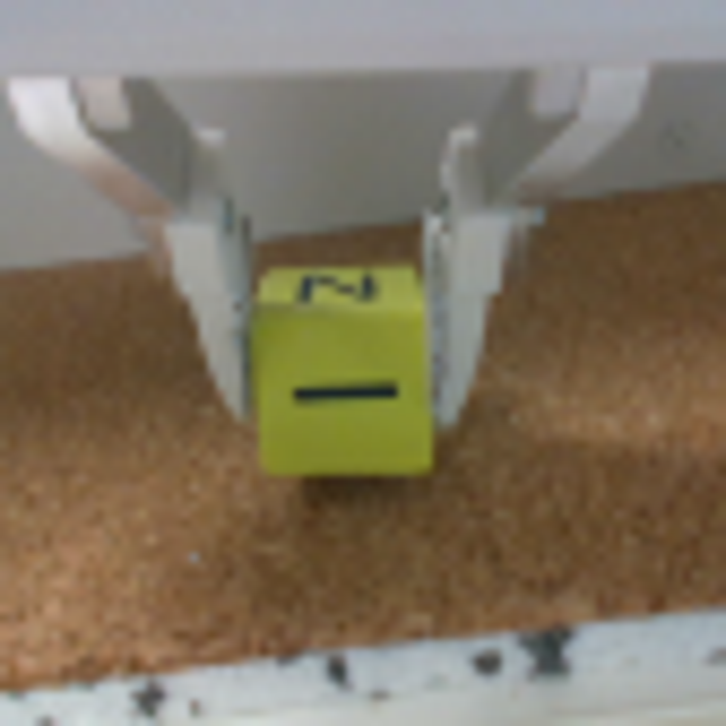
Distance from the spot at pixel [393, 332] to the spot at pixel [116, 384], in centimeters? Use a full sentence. distance from the spot at pixel [116, 384] to the spot at pixel [393, 332] is roughly 10.8 cm
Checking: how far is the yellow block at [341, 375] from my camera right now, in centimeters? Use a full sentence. The camera sees the yellow block at [341, 375] at a depth of 17.2 cm.
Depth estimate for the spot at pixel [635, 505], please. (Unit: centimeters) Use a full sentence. The spot at pixel [635, 505] has a depth from the camera of 16.5 cm.
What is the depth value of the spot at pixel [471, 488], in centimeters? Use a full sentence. Measured from the camera, the spot at pixel [471, 488] is 17.6 cm away.
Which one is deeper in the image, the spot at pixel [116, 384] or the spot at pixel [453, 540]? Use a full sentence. Of the spot at pixel [453, 540] and the spot at pixel [116, 384], the more distant from the viewpoint is the spot at pixel [116, 384].
